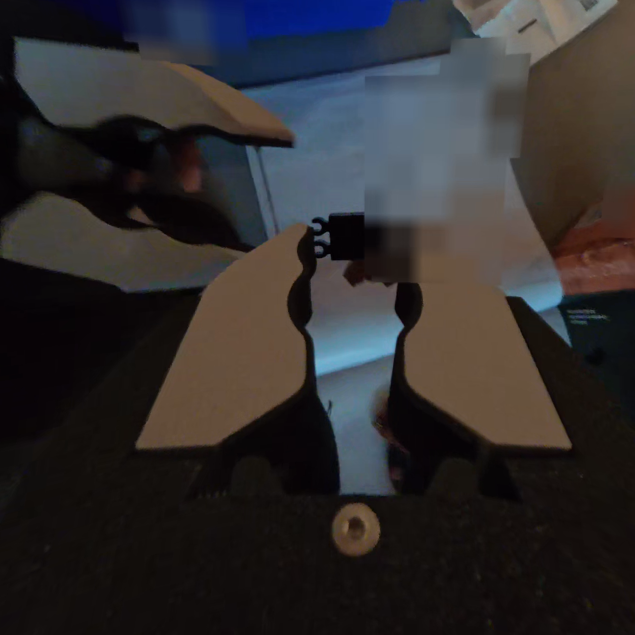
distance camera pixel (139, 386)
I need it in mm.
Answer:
Roughly 78 mm
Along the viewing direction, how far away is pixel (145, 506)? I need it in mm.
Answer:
Roughly 63 mm
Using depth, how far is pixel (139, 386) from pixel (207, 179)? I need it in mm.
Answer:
Roughly 207 mm
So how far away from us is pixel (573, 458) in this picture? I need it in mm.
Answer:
Roughly 61 mm
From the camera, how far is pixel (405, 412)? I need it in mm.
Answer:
Roughly 74 mm
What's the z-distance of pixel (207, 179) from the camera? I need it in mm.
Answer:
Roughly 254 mm
